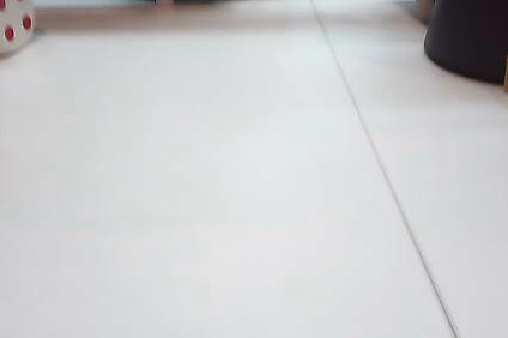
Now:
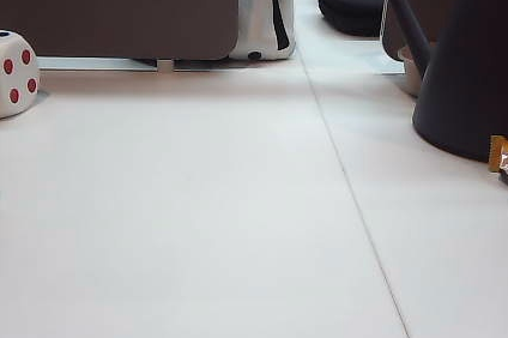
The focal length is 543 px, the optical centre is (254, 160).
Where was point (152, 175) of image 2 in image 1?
[154, 108]
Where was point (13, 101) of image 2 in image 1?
[8, 38]
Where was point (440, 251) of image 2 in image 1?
[453, 173]
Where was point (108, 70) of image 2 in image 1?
[105, 6]
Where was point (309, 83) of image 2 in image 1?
[315, 12]
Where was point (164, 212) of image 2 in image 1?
[168, 144]
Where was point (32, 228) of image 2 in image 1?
[34, 162]
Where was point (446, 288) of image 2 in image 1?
[460, 208]
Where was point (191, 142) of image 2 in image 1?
[193, 74]
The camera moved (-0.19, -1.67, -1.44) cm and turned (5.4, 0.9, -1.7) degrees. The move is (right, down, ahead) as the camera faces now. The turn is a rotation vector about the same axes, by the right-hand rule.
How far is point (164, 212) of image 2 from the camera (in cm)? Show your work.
Match in image 1: (168, 144)
Lens distortion: small
Without the rotation = (168, 144) rotated by (-5.4, -0.9, 1.7) degrees = (159, 193)
Parallax in y = 193 − 212 = -19 px
Pixels from centre = 193 − 160 = 33 px
Depth = (focal length × move down − pixels from centre × move ahead) ÷ parallax = (543 × (-1.67) − 33 × (-1.44)) ÷ (-19) = (-906.81 − (-47.52)) ÷ (-19) = -859.29 ÷ (-19) = 45.2 cm
